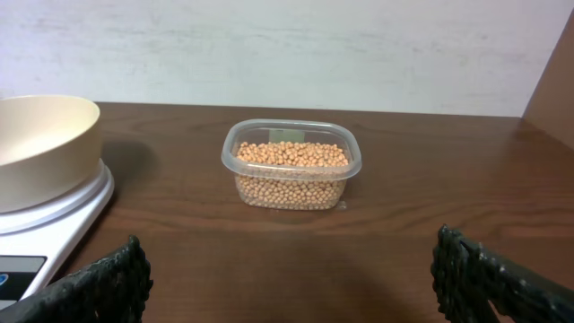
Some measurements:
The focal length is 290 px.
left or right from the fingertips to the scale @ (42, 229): Left.
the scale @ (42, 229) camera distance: 27.9 centimeters.
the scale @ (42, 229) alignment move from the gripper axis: Left 23.5 centimeters, down 10.6 centimeters.
